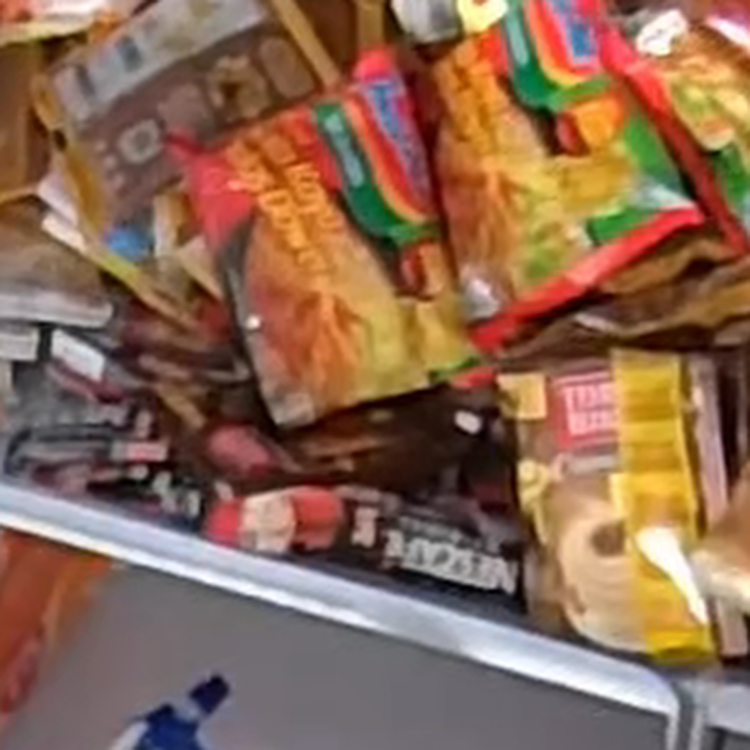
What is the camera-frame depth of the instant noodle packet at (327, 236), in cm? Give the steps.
Opposite edges: (284, 108), (382, 401)
Real size across the line of sight ≈ 12.4 cm
Size in the image = √((382 - 284)² + (401 - 108)²) = 309 px
Focal length ≈ 1890 px
Depth = focal length × real size / size in the image = 1890 × 12.4 / 309 = 75.8 cm
